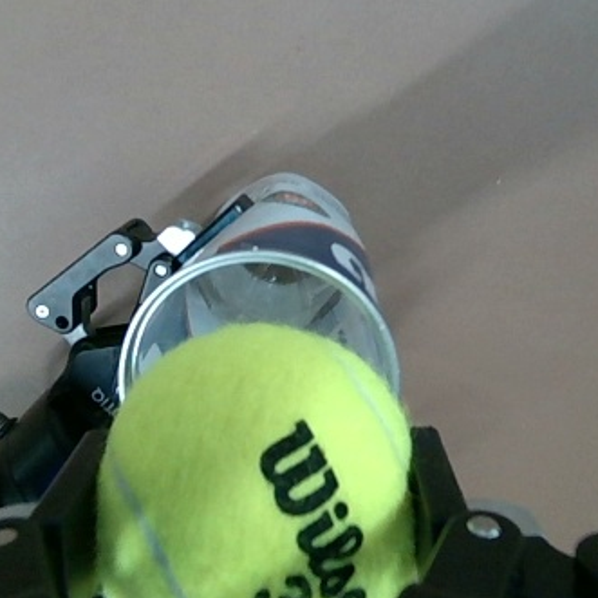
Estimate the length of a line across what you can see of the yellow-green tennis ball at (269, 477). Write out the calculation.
Physical size ~ 5.9 cm
Endpoints: (100, 477), (407, 477)
Size in the image = 407 - 100 = 307 px
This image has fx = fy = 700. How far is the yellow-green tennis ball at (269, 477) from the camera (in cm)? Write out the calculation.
Distance from the camera = focal length * physical size / size in the image = 700 * 5.9 / 307 = 13.5 cm
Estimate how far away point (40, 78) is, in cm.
37.1
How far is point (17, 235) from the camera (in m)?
0.39
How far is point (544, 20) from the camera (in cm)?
36.9
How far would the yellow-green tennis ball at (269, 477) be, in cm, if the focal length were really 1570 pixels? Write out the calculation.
Distance from the camera = focal length * physical size / size in the image = 1570 * 5.9 / 307 = 30.2 cm
